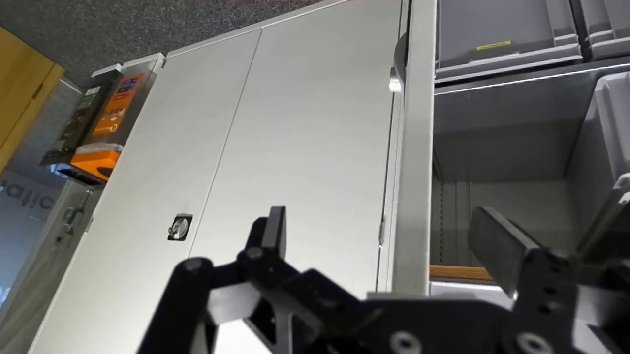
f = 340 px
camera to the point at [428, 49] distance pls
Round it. 0.23 meters.
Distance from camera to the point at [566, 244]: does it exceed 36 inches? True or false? True.
